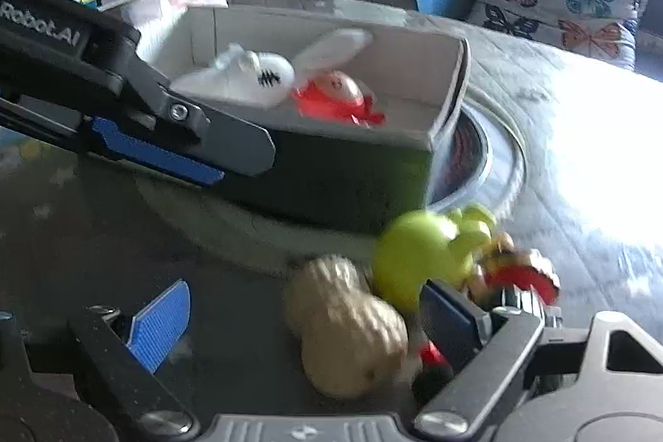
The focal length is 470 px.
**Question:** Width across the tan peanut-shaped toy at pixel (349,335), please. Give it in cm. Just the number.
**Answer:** 4.1

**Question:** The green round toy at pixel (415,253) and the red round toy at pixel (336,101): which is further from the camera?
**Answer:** red round toy

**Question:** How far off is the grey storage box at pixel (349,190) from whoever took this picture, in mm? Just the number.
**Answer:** 264

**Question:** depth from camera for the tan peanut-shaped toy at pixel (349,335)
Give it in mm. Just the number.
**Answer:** 175

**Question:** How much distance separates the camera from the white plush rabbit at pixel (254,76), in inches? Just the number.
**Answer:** 14.4

